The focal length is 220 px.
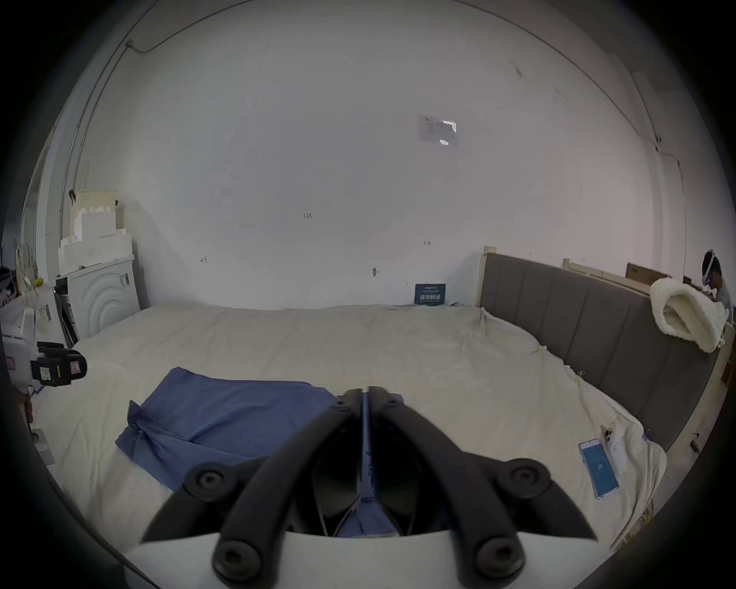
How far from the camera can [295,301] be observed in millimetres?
1114

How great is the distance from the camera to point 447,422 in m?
0.39

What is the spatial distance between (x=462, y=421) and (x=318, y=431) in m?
0.44

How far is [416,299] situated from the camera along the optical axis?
1.17 m

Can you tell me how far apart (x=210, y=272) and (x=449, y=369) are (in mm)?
1273

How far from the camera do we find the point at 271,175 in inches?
36.70

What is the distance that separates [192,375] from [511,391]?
85.7 centimetres

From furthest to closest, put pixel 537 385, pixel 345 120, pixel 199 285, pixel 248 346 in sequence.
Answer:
pixel 199 285 > pixel 345 120 > pixel 248 346 > pixel 537 385

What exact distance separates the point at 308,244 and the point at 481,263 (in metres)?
0.92

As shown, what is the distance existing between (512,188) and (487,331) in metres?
0.92

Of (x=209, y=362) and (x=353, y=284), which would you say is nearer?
(x=209, y=362)

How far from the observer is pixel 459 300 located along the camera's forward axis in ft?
3.91

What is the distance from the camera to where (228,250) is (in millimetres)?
1015

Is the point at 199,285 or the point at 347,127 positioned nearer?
the point at 347,127

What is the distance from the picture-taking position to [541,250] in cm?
114.3

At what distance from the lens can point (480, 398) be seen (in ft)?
1.45

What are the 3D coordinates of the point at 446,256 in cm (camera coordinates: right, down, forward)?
(42.1, -20.9, 111.8)

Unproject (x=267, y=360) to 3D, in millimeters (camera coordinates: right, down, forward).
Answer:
(-306, 197, 598)

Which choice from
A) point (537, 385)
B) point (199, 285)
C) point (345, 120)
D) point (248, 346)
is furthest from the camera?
point (199, 285)

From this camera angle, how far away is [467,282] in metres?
1.17

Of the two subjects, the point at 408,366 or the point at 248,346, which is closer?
the point at 408,366

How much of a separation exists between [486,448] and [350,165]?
3.860 feet

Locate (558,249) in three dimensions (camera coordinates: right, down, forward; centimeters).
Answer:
(136.3, -32.4, 114.8)
